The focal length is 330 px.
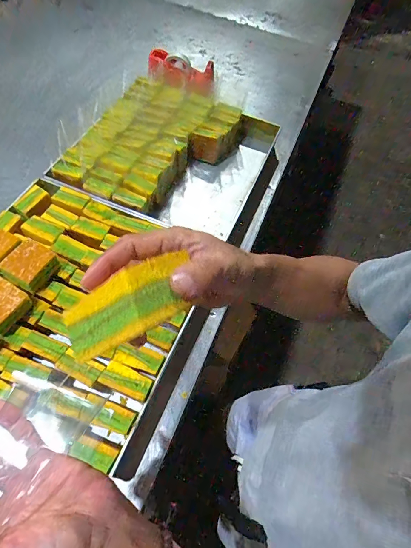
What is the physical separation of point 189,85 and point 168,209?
381 millimetres

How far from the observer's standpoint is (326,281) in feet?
1.43

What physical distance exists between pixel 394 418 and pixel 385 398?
0.03 metres

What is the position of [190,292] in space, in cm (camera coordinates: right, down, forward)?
(-1.0, 1.3, 21.9)

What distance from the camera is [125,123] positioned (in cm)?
84.9

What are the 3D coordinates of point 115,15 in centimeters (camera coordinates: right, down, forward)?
(-36.8, -106.3, 136.1)

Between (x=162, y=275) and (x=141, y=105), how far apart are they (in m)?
0.84

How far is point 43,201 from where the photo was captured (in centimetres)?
70.0

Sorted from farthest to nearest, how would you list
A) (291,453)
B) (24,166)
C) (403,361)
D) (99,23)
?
(99,23), (24,166), (291,453), (403,361)

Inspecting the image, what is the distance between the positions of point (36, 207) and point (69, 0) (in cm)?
124.8

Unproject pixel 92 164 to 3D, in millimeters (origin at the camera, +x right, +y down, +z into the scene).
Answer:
(-258, -249, 755)

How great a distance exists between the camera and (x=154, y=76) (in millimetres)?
936

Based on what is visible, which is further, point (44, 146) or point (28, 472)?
point (44, 146)

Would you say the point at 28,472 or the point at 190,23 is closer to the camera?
the point at 28,472

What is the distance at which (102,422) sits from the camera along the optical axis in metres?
0.49

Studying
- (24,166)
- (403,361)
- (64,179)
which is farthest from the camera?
(24,166)

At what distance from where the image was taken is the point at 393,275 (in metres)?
0.34

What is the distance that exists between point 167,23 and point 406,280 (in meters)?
1.38

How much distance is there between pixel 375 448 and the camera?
0.860ft

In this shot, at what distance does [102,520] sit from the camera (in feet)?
0.76

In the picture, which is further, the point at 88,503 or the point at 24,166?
the point at 24,166

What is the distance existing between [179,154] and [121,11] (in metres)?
0.97

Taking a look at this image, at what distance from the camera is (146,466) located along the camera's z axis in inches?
21.03
